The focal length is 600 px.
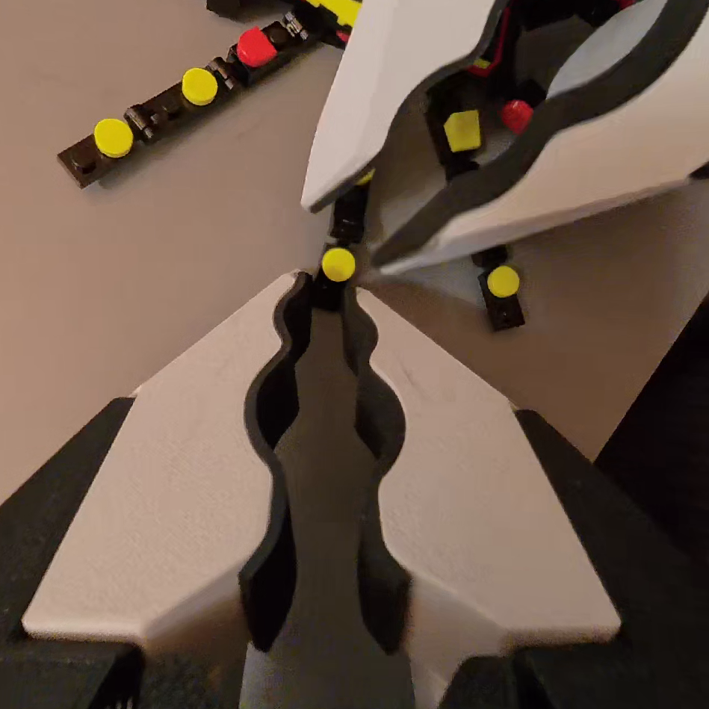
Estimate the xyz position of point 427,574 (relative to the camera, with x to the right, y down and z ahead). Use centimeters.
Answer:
(0.8, 2.6, 7.0)

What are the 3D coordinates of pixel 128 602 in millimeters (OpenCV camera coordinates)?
(-25, 27, 66)

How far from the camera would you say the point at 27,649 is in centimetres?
6.2

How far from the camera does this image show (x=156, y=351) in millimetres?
140

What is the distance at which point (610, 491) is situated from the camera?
0.269 ft

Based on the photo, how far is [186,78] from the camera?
13.7 centimetres

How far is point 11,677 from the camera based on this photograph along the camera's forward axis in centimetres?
5.9

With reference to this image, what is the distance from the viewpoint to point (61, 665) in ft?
0.197

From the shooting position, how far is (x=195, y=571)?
6.9 centimetres

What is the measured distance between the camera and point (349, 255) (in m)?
0.147

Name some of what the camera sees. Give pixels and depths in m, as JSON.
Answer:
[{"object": "black leg", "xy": [341, 251], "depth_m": 0.146}]
